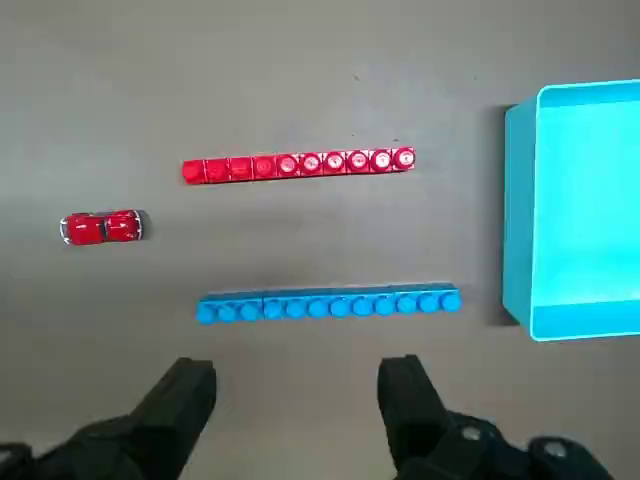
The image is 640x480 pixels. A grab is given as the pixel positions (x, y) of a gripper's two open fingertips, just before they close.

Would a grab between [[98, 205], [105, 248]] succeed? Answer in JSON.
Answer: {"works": true}

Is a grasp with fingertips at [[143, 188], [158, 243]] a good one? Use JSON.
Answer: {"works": false, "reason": "misses"}

